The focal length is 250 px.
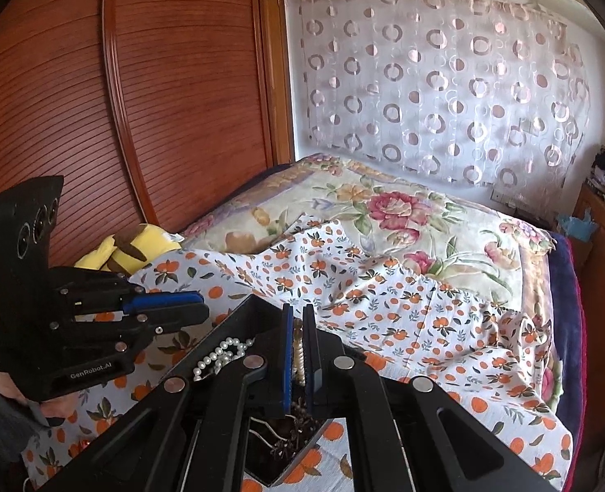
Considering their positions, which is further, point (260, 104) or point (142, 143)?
point (260, 104)

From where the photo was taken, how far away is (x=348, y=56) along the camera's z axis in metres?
1.50

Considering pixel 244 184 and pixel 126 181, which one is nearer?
pixel 126 181

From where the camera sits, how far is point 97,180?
61.2 centimetres

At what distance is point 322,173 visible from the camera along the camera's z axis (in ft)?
3.90

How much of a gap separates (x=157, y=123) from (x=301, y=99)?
157.3 centimetres

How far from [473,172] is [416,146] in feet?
1.57

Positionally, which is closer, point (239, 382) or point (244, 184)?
point (239, 382)

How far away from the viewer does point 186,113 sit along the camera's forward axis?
78.8cm

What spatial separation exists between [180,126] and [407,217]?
3.061 feet

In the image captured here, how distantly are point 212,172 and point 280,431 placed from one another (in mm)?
1026

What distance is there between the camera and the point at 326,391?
72mm

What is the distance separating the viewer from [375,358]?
0.23 m

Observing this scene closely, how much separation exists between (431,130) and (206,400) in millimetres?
1951

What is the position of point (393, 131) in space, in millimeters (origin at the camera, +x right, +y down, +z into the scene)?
(690, -865, 1689)

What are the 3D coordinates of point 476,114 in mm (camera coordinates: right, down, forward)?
(1188, -895, 1243)

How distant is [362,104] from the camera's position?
1704 mm

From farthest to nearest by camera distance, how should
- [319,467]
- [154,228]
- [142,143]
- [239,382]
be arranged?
[142,143], [154,228], [319,467], [239,382]

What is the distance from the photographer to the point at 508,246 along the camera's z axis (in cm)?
74.3

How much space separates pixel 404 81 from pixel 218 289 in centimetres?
184.3

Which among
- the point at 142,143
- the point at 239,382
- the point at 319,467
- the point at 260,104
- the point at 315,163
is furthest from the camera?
the point at 315,163

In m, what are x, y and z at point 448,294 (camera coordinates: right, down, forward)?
(0.408, 0.134, 0.612)

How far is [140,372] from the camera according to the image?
0.732 ft
